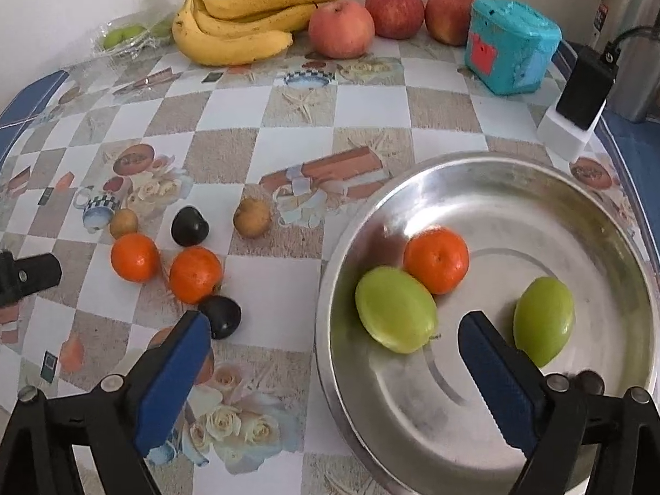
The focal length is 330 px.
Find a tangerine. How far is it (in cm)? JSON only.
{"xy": [436, 260], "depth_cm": 17.6}
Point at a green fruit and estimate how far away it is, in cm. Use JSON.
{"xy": [396, 309], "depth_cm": 16.2}
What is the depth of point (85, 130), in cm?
31.6
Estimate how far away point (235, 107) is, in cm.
29.9
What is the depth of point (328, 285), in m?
0.172
